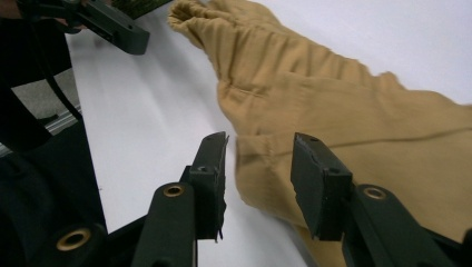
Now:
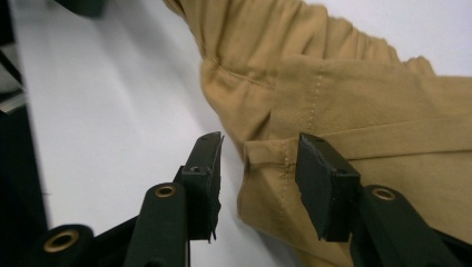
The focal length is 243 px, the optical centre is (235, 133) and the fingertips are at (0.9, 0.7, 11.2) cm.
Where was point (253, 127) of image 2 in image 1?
[256, 130]
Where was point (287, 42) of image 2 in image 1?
[280, 65]
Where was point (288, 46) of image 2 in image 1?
[281, 67]
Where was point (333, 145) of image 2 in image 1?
[326, 144]
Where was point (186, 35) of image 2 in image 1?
[206, 63]
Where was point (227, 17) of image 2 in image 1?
[236, 49]
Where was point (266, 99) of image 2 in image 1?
[266, 108]
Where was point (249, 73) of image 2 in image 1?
[254, 89]
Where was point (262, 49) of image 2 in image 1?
[262, 71]
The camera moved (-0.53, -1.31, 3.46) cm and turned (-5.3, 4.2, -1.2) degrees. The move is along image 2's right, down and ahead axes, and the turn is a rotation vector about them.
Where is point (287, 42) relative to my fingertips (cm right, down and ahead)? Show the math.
In image 1: (280, 65)
Lens distortion: small
With the camera's turn undone = (280, 65) rotated by (5.3, -4.2, 1.2) degrees = (265, 42)
Disparity in x = 265 - 287 = -22 px
Pixels from centre = 265 - 235 = 30 px
Depth = (focal length * move right - pixels from centre * move ahead) / disparity = (243 * (-0.53) - 30 * 3.46) / (-22) = (-128.79 - 103.8) / (-22) = -232.59 / (-22) = 10.6 cm
Right of the camera = (x - centre x) * depth / focal length = (287 - 235) * 10.6 / 243 = 2.3 cm
Down from the camera = (y - centre y) * depth / focal length = (42 - 133) * 10.6 / 243 = -4.0 cm
From the fingertips = (right, down, depth) - fingertips = (2.3, -4.0, 10.6) - (0.9, 0.7, 11.2) = (1.4, -4.7, -0.6) cm
Between the fingers? no
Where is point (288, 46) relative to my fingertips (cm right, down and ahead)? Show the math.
In image 1: (281, 67)
Lens distortion: small
With the camera's turn undone = (281, 67) rotated by (5.3, -4.2, 1.2) degrees = (265, 44)
Disparity in x = 265 - 288 = -23 px
Pixels from centre = 265 - 235 = 30 px
Depth = (focal length * move right - pixels from centre * move ahead) / disparity = (243 * (-0.53) - 30 * 3.46) / (-23) = (-128.79 - 103.8) / (-23) = -232.59 / (-23) = 10.1 cm
Right of the camera = (x - centre x) * depth / focal length = (288 - 235) * 10.1 / 243 = 2.2 cm
Down from the camera = (y - centre y) * depth / focal length = (46 - 133) * 10.1 / 243 = -3.6 cm
From the fingertips = (right, down, depth) - fingertips = (2.2, -3.6, 10.1) - (0.9, 0.7, 11.2) = (1.3, -4.3, -1.1) cm
Between the fingers? no
